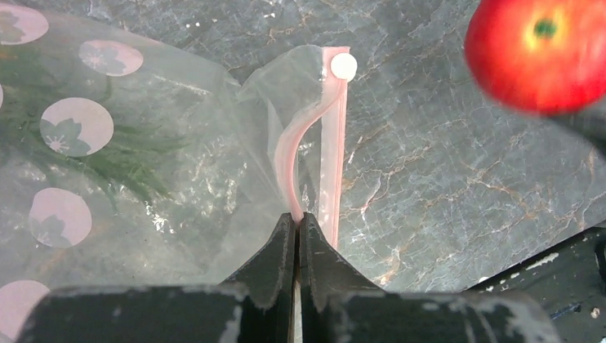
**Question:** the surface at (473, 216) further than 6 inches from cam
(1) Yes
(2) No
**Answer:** 1

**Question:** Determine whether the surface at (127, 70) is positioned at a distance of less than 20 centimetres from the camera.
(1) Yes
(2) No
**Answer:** 2

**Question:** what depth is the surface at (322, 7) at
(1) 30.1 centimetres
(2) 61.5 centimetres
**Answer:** 1

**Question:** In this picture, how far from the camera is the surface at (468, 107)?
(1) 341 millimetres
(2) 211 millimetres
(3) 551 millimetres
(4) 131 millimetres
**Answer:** 1

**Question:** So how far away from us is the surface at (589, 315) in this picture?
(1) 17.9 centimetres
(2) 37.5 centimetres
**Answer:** 2

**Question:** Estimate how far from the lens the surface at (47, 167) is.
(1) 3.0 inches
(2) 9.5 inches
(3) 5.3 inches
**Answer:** 2

